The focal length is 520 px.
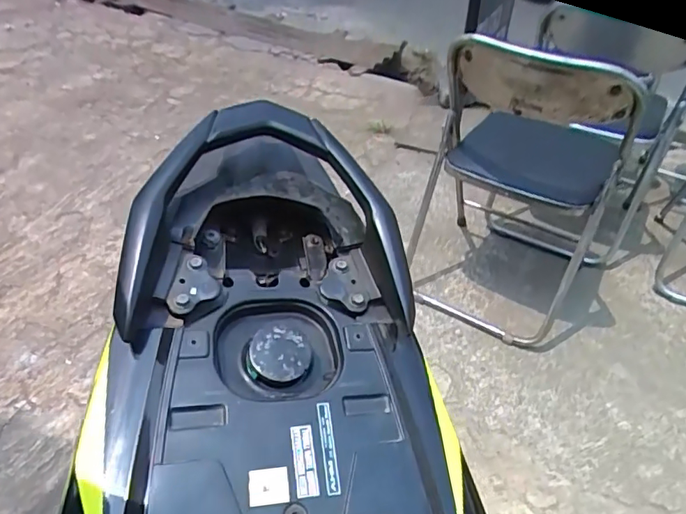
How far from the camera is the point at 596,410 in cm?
124.6

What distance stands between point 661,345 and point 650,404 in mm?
235

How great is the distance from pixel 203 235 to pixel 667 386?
1.302 metres

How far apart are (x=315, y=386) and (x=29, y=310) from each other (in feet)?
3.890

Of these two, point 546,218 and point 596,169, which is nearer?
point 596,169

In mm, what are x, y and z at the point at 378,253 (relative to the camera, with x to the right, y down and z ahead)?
(39, -4, 567)

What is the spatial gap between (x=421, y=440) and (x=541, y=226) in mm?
1470

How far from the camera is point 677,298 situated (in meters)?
1.568

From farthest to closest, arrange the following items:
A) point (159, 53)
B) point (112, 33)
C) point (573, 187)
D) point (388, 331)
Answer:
point (159, 53), point (112, 33), point (573, 187), point (388, 331)

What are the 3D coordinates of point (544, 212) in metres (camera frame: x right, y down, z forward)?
(0.699, -0.153, 1.795)

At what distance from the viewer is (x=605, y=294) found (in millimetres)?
1561

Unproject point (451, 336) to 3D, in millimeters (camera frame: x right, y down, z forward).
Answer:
(295, 217, 1409)

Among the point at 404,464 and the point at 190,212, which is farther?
the point at 190,212

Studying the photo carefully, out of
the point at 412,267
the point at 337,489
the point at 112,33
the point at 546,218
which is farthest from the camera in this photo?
the point at 112,33

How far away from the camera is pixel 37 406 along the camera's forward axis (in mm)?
1157

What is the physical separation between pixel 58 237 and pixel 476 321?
1.240 m

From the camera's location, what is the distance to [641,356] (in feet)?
4.544

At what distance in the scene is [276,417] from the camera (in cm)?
42.5

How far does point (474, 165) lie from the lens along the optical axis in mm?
1426

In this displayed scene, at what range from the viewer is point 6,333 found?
1.278m

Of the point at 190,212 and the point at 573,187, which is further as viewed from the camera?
the point at 573,187

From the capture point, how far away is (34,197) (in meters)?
1.609

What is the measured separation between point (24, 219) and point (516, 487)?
1.545 metres
